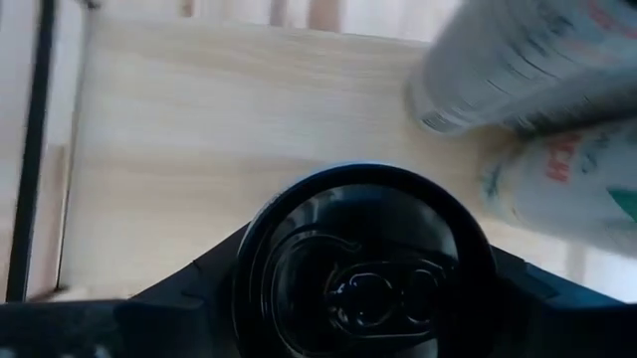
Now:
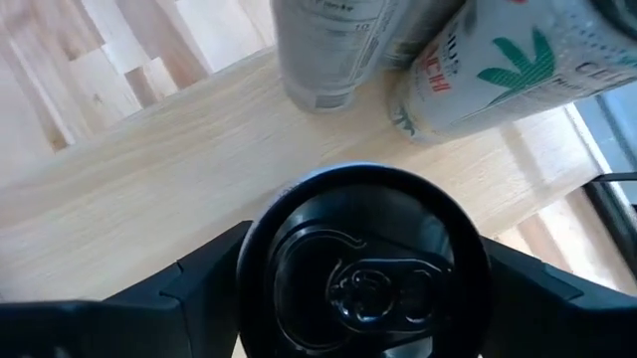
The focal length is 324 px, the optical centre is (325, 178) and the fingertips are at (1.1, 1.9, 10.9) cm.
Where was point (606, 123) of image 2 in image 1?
out of view
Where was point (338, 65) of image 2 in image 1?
[479, 98]
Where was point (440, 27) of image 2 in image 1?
[590, 122]
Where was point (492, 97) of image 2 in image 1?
[605, 216]
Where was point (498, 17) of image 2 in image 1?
out of view
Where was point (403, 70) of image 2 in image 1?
[519, 138]
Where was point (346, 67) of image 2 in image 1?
[483, 104]
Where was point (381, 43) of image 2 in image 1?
[534, 103]
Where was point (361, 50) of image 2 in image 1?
[512, 97]
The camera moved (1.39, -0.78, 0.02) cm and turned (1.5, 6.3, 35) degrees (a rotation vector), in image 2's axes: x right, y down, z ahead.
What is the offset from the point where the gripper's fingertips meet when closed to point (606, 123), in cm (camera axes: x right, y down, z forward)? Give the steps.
In image 1: out of view, so can't triangulate
Estimated depth ≈ 21.9 cm
Right of the camera ≈ 19.3 cm
Down from the camera ≈ -3.8 cm
From the fingertips = (right, down, depth) - fingertips = (19.3, -3.8, 21.9) - (1.1, 1.9, 10.9) = (18.2, -5.7, 11.0) cm
Between the fingers? no
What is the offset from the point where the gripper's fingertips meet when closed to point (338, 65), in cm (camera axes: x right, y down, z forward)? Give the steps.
In image 1: (479, 98)
Lens distortion: small
With the camera's turn undone = (479, 98) rotated by (-1.5, -6.3, -35) degrees = (371, 49)
Shift in x = 371 - 338 = 33 px
Pixels from centre = 371 - 325 = 46 px
Depth = (focal length × move right - pixels from centre × move ahead) / shift = (324 × 1.39 - 46 × 0.02) / 33 = (450.36 - 0.92) / 33 = 449.44 / 33 = 13.6 cm
Right of the camera = (x - centre x) × depth / focal length = (338 - 325) × 13.6 / 324 = 0.5 cm
Down from the camera = (y - centre y) × depth / focal length = (65 - 178) × 13.6 / 324 = -4.7 cm
From the fingertips = (right, down, depth) - fingertips = (0.5, -4.7, 13.6) - (1.1, 1.9, 10.9) = (-0.6, -6.6, 2.7) cm
Between the fingers? no
